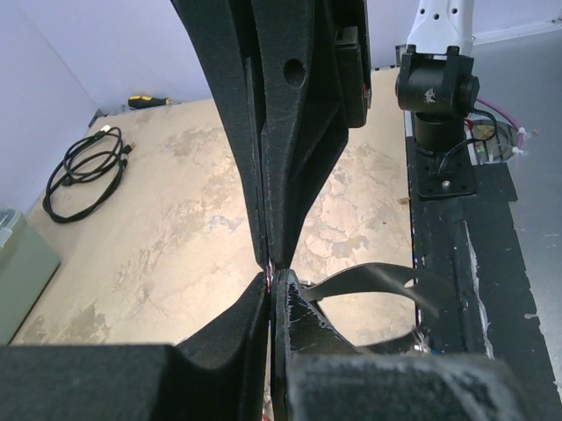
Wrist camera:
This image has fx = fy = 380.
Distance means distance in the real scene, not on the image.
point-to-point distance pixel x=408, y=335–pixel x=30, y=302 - 21 in.
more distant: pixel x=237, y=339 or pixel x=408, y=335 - Pixel x=408, y=335.
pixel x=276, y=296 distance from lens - 5 in.
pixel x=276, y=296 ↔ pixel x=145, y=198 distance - 23 in.
